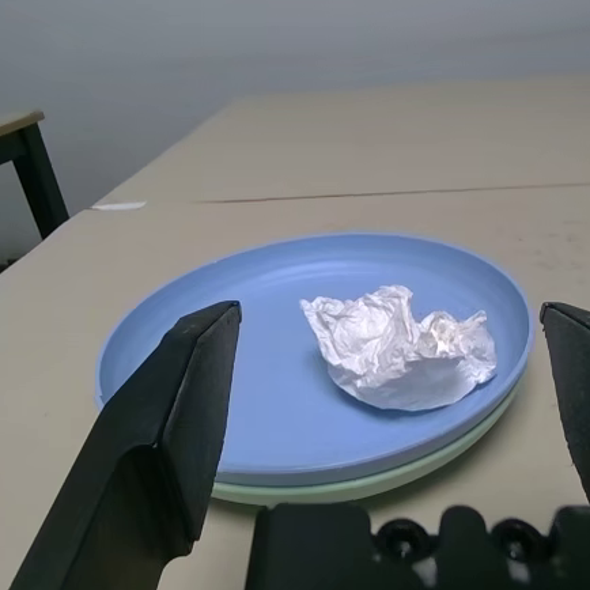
The estimated width of the tissue seen at <396, 347> is 0.065m.
From the viewpoint of this photo, the stacked plates seen at <275, 416> is 0.227m away.
From the tissue seen at <396, 347> to the stacked plates seen at <275, 416> it is 0.065m.
